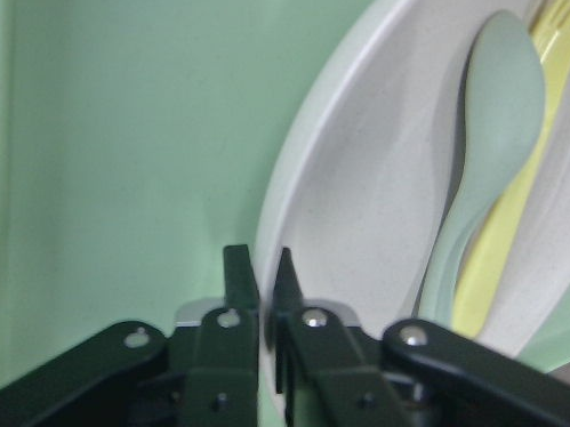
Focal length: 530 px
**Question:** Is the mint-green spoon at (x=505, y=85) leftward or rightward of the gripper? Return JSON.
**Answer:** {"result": "right"}

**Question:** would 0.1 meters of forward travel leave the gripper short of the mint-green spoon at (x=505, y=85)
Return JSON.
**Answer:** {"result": false}

